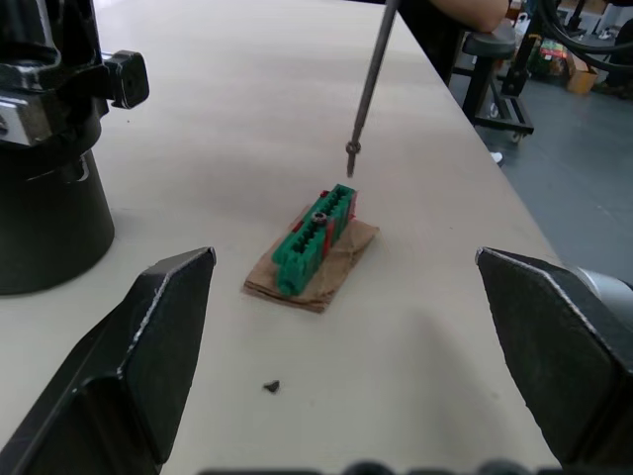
Prompt: At what distance from the camera does the surface at x=45, y=171 appear?
Response: Depth: 9.7 cm.

Prompt: how far is the green block @ x=314, y=238 from the surface at x=546, y=347 in real life
Response: My estimate is 6.9 cm.

Prompt: From where this photo was taken, how far away is the green block @ x=314, y=238?
Response: It's 12.2 cm away.

Prompt: How much further away from here is the surface at x=475, y=32 than the surface at x=502, y=297?
Response: It's 67.4 cm farther away.

Prompt: How far does the camera sit from the surface at x=547, y=395?
Response: It's 7.1 cm away.

Prompt: Distance between the surface at x=45, y=171 and the surface at x=155, y=120 please
Response: My estimate is 12.4 cm.

Prompt: Report the depth value at the surface at x=546, y=347.
Response: Somewhere near 7.1 cm.

Prompt: which is nearer, the surface at x=155, y=120 or the surface at x=45, y=221
Response: That would be the surface at x=45, y=221.

